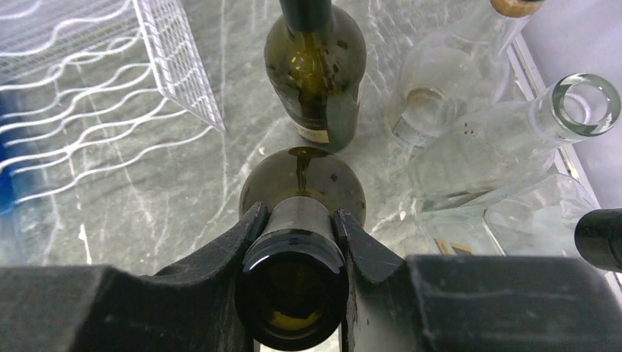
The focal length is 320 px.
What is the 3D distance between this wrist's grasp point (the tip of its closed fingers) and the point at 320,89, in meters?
0.102

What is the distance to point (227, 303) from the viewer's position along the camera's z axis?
7.7 cm

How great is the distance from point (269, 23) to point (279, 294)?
0.426m

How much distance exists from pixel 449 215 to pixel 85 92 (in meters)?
0.494

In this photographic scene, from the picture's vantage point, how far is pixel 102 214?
41.8cm

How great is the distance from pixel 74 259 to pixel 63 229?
45mm

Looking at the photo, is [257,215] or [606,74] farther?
[606,74]

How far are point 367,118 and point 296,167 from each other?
254 mm

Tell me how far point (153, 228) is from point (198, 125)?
147mm

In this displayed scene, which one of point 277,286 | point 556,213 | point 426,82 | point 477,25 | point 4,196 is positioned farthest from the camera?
point 4,196

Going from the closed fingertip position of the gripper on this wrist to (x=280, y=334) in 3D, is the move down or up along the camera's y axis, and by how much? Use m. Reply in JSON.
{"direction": "down", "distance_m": 0.028}

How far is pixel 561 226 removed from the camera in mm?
165

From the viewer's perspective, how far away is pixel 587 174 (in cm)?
39.9

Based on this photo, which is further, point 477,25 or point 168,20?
point 168,20

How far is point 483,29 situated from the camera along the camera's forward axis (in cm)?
20.4

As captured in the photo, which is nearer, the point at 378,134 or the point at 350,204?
the point at 350,204

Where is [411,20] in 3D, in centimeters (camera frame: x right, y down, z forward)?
(12.6, -20.5, 42.2)

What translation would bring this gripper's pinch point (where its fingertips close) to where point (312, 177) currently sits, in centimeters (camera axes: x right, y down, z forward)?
(0.4, -1.7, 2.1)

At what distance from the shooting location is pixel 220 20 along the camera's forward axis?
1.456 ft

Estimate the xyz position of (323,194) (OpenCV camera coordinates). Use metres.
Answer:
(0.004, 0.010, 0.165)

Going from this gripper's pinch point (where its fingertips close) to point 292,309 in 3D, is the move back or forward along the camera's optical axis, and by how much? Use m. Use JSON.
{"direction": "back", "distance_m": 0.055}

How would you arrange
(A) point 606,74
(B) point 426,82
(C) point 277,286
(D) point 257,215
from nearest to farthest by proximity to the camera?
(C) point 277,286, (D) point 257,215, (B) point 426,82, (A) point 606,74

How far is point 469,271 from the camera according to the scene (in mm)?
33

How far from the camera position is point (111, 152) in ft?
1.406

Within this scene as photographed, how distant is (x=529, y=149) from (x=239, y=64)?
1.206 feet

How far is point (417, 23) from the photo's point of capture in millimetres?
421

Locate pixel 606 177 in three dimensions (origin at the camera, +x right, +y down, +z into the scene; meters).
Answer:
(0.351, 0.004, 0.380)
